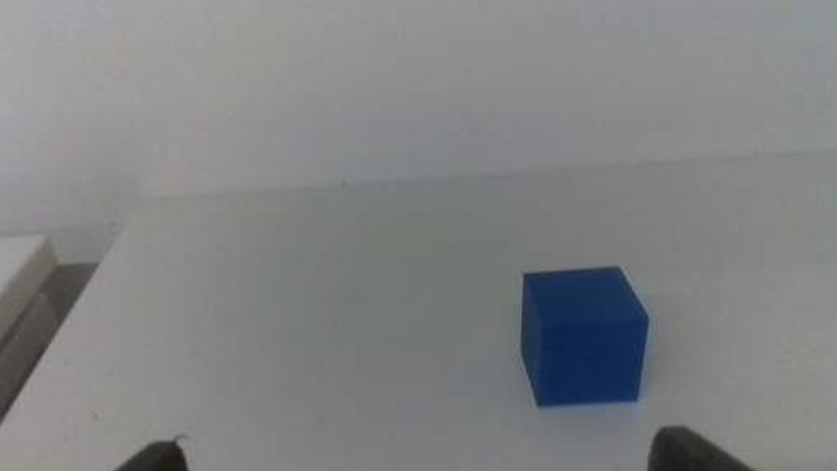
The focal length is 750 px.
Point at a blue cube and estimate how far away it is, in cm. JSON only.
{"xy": [581, 336], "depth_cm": 35.0}
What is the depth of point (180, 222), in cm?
57.9
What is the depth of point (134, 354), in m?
0.430
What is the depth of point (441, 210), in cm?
56.9
